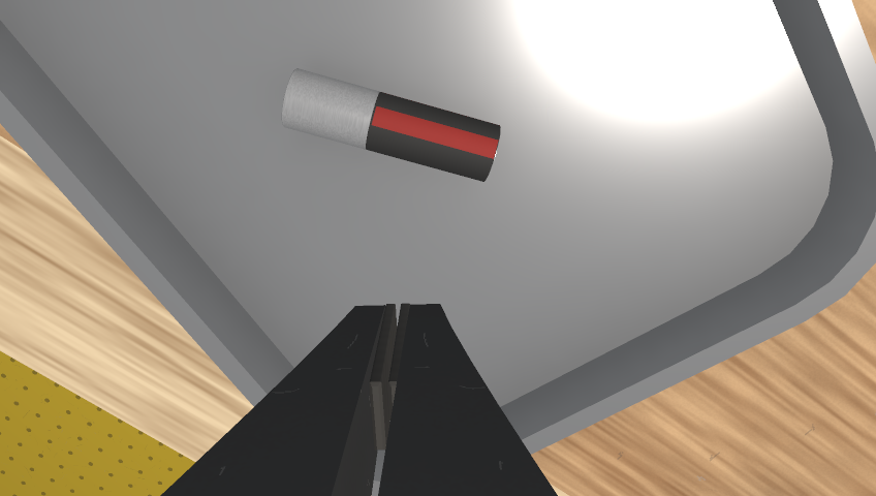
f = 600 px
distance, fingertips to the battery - 8.2 cm
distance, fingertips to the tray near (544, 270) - 10.8 cm
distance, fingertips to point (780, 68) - 15.2 cm
